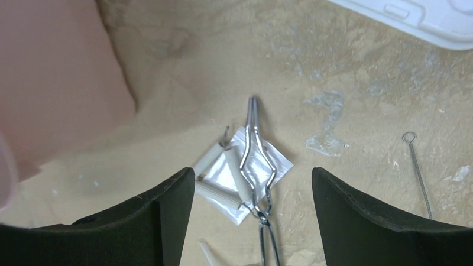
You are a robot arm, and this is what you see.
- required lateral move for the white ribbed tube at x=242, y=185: left
